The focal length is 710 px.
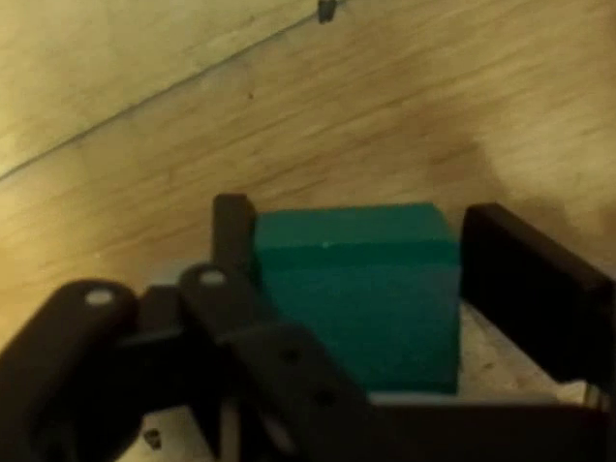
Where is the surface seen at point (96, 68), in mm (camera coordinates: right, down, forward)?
(-57, -44, 184)

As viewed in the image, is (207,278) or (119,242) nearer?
(207,278)

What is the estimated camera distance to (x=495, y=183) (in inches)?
7.46

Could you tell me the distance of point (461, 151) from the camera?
18.8 centimetres

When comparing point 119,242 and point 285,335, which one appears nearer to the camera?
point 285,335

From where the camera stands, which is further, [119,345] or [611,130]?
[611,130]

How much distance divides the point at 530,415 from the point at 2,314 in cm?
15.5

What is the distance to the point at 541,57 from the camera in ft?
0.601

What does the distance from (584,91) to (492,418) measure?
0.375ft

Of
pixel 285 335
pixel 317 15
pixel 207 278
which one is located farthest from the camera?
pixel 317 15

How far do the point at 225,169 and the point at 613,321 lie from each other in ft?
0.346

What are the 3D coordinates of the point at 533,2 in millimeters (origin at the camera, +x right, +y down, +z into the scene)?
(55, -57, 180)

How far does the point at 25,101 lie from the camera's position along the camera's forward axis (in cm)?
18.6

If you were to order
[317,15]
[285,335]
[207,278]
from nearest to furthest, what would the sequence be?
[285,335]
[207,278]
[317,15]

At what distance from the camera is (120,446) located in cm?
11.6

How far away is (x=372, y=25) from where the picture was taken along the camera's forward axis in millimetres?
182

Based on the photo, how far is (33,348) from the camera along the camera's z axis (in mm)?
100

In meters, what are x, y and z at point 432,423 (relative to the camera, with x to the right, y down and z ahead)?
(0.016, 0.025, 0.096)

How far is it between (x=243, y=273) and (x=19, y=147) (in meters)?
0.097

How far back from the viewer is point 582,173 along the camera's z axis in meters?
0.189

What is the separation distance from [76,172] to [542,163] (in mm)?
124

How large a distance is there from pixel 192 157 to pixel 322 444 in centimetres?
12.2

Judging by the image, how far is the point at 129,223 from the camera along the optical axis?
0.635 feet
